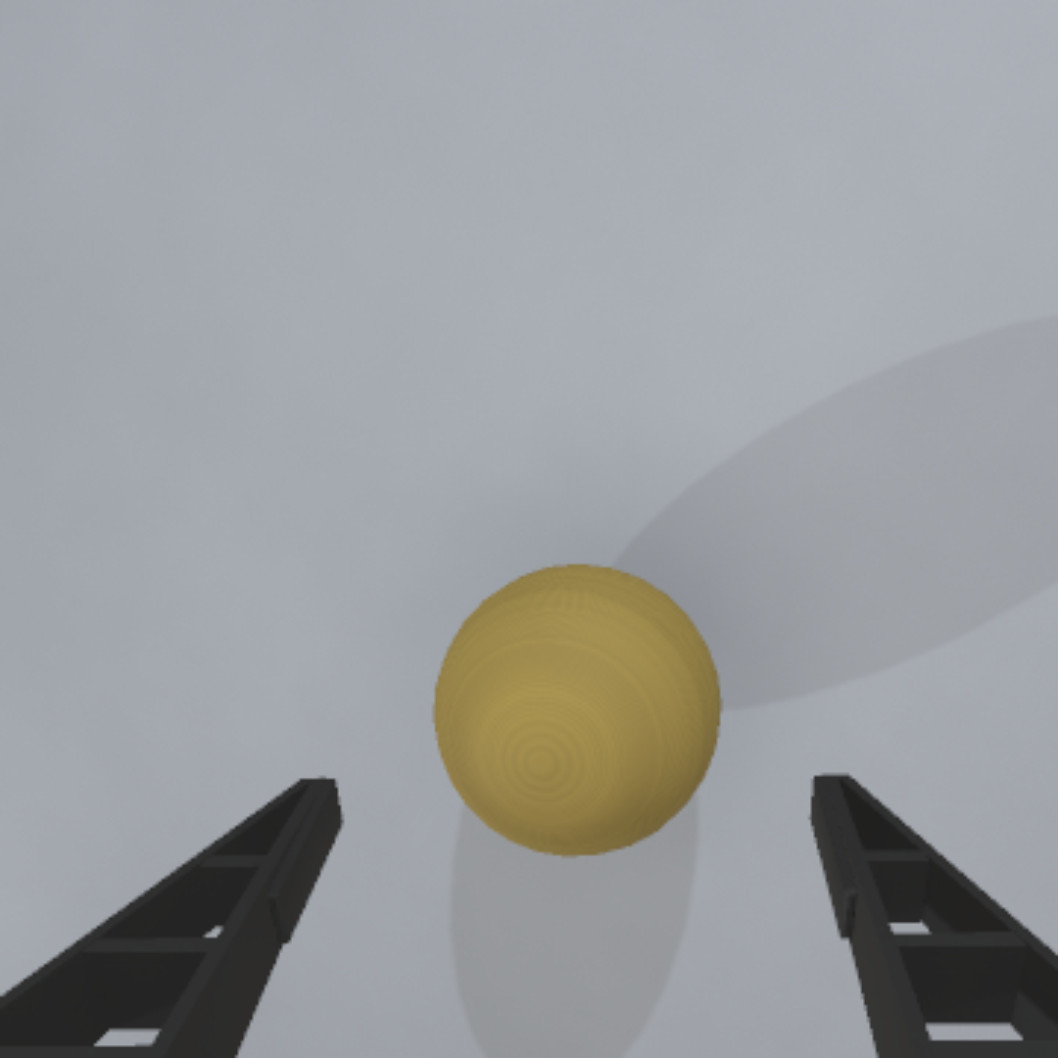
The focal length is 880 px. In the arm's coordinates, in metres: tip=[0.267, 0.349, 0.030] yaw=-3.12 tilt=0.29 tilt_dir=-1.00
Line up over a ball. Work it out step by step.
Ball: pixel (577, 709)
Going straight down, the gripper lands at: (618, 714)
Error right in the picture ≈ -0.007 m
Error up in the picture ≈ 0.001 m
Picture right, in the arm's axes = (cos(yaw), sin(yaw)) = (cos(-3.12), sin(-3.12)) = (-1.000, -0.022)
Picture up, in the arm's axes = (-sin(yaw), cos(yaw)) = (0.022, -1.000)
Move = error right * picture right + error up * picture up = -0.007 * (-1.000, -0.022) + 0.001 * (0.022, -1.000) = (0.007, -0.001) m
Target = tip + move = (0.267, 0.349) + (0.007, -0.001) = (0.274, 0.348) m
Distance to move = sqrt(0.007^2 + (-0.001)^2) = 0.007 m
Lined up to begin with (within 0.02 m)? 0.007 < 0.02, so yes
